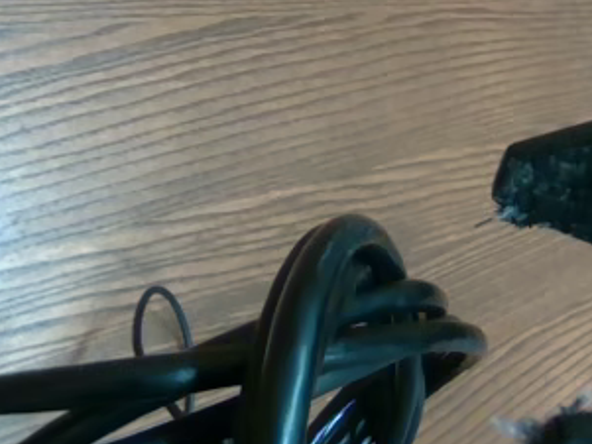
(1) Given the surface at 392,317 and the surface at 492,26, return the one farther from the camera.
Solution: The surface at 492,26
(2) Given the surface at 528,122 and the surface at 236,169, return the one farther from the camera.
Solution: The surface at 528,122
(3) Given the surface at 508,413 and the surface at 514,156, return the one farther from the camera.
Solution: The surface at 508,413
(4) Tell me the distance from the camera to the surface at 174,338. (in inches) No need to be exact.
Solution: Approximately 14 inches
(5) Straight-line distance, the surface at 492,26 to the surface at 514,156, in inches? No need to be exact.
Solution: Approximately 20 inches
